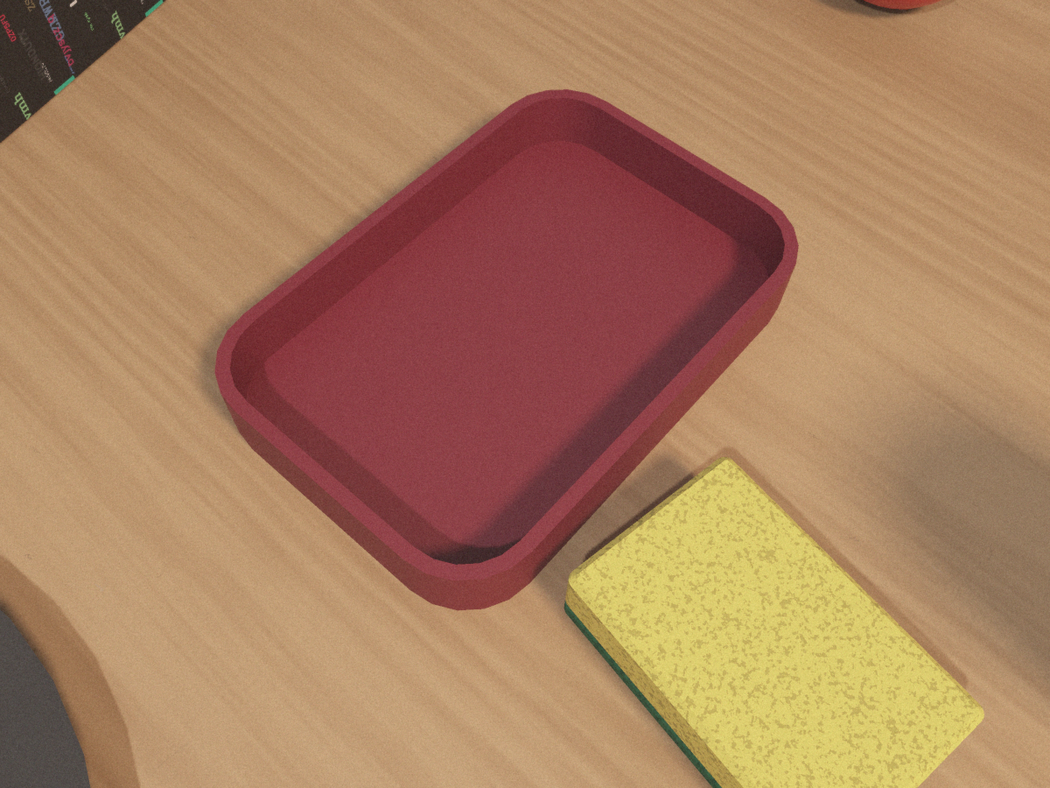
Estimate the camera's range to the sponge at (764, 647). Use cm. -> About 24 cm
How much farther off is pixel (772, 313) than pixel (794, 750)? Use cm. -> About 9 cm
So how far is the tray at (506, 341) from the sponge at (764, 647)? Use cm. -> About 13 cm
Pixel (27, 742) and pixel (319, 415): which one is nearer to the camera? -> Pixel (27, 742)
How distant is pixel (762, 476) from pixel (319, 415)? Use cm. -> About 14 cm
What distance is the tray at (506, 341) from the camera at? Use cm. -> About 31 cm
what is distance between pixel (27, 742) and pixel (772, 313)
Use cm. -> About 24 cm
Pixel (906, 251) or pixel (762, 476), farther from camera? -> Pixel (906, 251)
